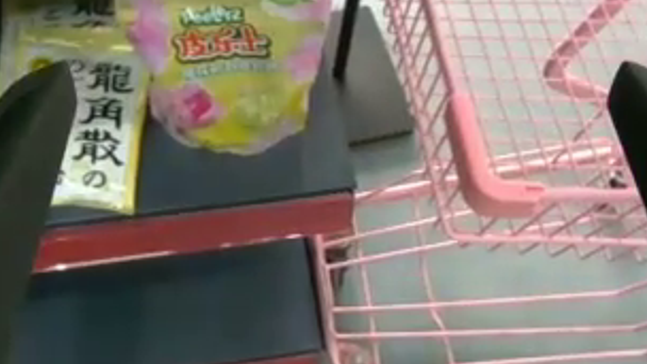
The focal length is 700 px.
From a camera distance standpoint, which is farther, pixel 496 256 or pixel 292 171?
pixel 496 256

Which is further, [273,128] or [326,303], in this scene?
[326,303]

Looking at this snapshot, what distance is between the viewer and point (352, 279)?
3.556ft

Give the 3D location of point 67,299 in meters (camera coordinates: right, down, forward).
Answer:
(-0.362, 0.164, 0.976)

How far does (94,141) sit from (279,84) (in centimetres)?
18.1

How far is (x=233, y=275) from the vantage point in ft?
3.35

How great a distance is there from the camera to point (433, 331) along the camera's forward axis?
110.2 cm

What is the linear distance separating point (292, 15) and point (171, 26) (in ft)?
0.33

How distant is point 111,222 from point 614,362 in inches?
33.06

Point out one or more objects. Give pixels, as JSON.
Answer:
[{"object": "pink wire cart", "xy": [607, 154]}]

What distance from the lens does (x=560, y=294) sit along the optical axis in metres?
1.17

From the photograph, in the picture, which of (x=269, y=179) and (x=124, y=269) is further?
(x=124, y=269)

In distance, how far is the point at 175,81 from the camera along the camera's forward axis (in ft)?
1.93

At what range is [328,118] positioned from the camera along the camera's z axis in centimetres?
69.1

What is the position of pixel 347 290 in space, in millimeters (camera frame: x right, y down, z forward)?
(33, 163, 1075)

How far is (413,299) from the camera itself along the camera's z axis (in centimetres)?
111.4

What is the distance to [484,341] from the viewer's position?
1116mm

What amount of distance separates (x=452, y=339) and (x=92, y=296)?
541 mm
